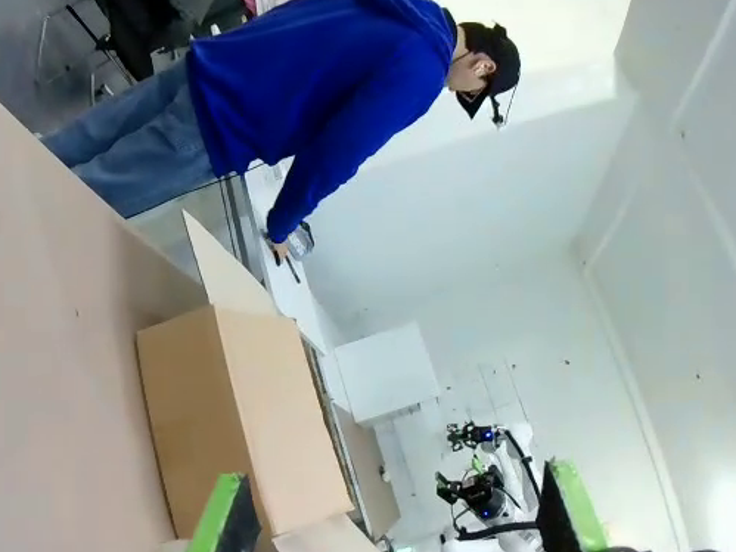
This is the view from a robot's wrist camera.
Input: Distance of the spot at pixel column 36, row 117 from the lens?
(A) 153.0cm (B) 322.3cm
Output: A
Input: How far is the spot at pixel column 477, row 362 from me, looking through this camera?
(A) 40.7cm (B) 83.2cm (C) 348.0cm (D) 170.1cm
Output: C
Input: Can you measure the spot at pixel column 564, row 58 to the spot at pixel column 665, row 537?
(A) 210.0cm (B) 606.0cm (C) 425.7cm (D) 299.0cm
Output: D
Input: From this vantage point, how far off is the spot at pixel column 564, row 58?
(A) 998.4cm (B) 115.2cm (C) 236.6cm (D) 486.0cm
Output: C
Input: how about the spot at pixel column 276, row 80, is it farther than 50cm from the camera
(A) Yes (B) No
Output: A
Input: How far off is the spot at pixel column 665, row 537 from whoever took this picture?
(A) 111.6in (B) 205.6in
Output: A
